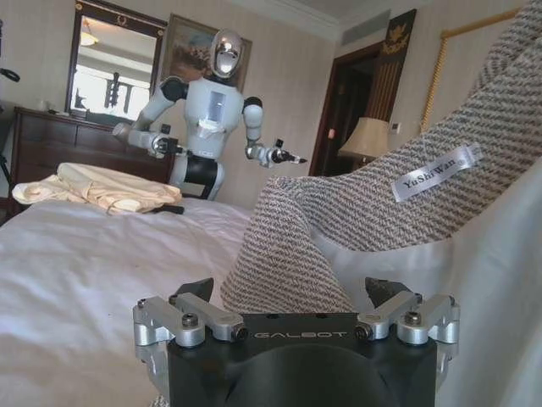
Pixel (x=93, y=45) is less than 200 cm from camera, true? Nope
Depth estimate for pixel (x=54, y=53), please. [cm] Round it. The depth is 280 cm.
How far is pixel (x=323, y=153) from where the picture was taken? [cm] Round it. 381 cm from the camera.
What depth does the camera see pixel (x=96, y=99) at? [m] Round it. Approximately 2.96 m.
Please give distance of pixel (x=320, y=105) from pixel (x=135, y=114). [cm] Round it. 200 cm or so.
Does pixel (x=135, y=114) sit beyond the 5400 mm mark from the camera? Nope
